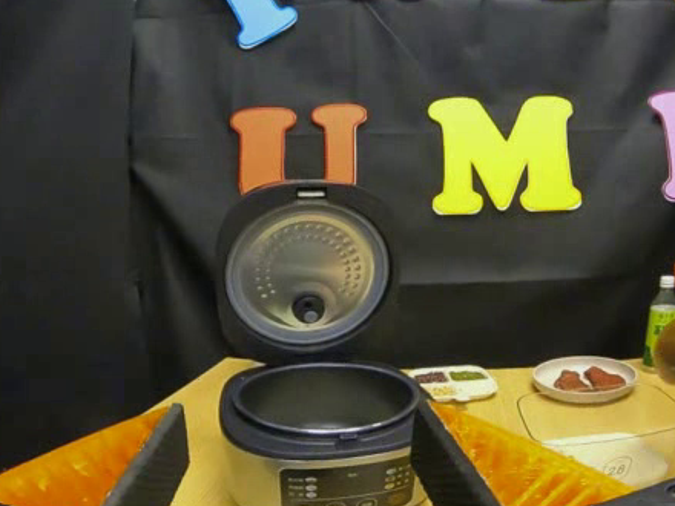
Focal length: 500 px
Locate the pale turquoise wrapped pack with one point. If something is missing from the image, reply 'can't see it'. can't see it
Along the viewing direction, how far away is the rice cooker at (321, 445)? A rough figure will do. Tell me briefly. If something is missing from the image, reply 'can't see it'. Close to 399 millimetres.
Give the pixel coordinates of a green bottle. If something is missing from the image, reply 'can't see it'. (660, 316)
How far into the scene is the surface at (661, 52), counting from the camera? A rough figure will do. Tell me briefly. Approximately 909 millimetres.
Find the small divided tray and give the pixel. If something is missing from the image, reply 'can't see it'. (456, 382)
How much is the distance from the surface at (422, 144) to the surface at (339, 112)? A rough figure will do. Tell me briefly. They're about 207 millimetres apart.
